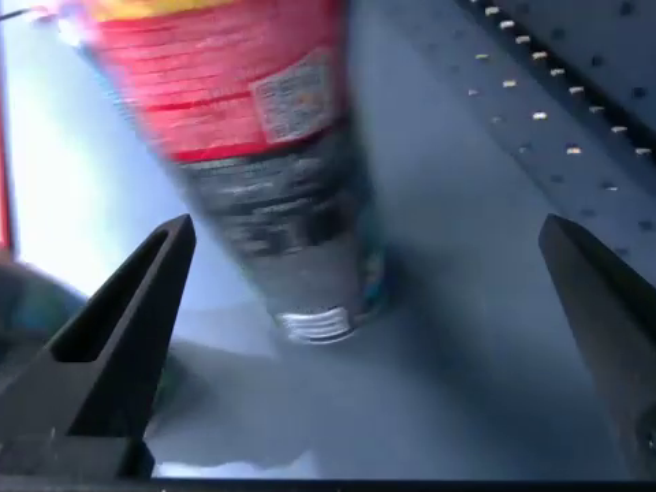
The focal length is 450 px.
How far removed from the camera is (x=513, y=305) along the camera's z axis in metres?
0.23

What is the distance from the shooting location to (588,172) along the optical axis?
0.709 ft

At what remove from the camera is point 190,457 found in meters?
0.21

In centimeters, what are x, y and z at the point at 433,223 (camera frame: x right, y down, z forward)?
(6.1, -1.3, 25.5)

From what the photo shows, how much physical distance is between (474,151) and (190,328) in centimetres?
19.8

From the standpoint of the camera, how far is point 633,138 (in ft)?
0.65

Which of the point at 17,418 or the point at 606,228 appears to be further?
the point at 606,228

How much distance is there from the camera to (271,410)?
0.720 ft

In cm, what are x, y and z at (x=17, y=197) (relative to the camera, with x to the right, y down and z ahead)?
(-21.4, -3.3, 30.7)

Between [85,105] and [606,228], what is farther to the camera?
[85,105]

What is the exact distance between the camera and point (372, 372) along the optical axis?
0.22 metres

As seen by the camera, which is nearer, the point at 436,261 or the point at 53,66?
the point at 436,261

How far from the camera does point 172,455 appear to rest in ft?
0.71

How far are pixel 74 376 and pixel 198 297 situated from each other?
0.18 metres

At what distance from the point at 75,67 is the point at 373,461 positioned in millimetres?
370

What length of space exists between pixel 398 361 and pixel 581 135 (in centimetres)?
14.0

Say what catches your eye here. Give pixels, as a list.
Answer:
- blurred can (291, 205)

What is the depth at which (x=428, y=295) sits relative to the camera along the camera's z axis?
235mm
